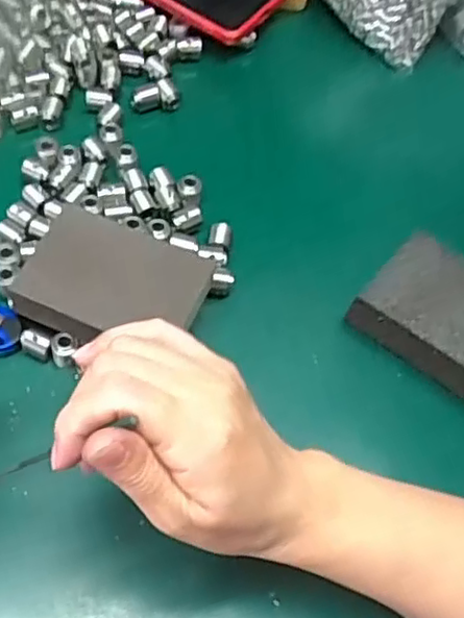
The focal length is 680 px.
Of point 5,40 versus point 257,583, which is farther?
point 5,40

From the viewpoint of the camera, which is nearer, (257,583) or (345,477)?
(345,477)

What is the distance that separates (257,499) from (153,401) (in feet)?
0.198

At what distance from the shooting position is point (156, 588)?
333 millimetres

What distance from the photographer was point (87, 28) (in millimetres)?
524

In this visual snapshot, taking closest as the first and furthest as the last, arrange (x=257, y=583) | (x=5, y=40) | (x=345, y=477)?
(x=345, y=477) < (x=257, y=583) < (x=5, y=40)

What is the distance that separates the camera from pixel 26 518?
34.3cm

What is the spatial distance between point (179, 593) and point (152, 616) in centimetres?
1.8

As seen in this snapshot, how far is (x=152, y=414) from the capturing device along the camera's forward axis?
239 millimetres

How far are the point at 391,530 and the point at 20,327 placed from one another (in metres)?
0.230

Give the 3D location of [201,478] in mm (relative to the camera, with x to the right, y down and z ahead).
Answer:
(-12, 63, 246)

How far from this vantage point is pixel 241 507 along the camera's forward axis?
0.847 feet

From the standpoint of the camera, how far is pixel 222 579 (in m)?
0.344

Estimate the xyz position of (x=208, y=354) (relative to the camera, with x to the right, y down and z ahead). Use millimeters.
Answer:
(-11, 21, 291)

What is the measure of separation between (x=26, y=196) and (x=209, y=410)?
252 mm

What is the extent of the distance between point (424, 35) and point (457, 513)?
15.23 inches

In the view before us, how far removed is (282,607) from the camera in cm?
34.1

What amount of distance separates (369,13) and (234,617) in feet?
1.456

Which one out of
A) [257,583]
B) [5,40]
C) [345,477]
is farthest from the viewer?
[5,40]

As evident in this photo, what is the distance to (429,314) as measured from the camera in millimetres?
422

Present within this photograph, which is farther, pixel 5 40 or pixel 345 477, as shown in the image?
pixel 5 40

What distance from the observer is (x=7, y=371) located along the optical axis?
1.259ft

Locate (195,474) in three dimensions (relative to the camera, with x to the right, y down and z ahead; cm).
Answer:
(-1.4, 6.2, 24.5)
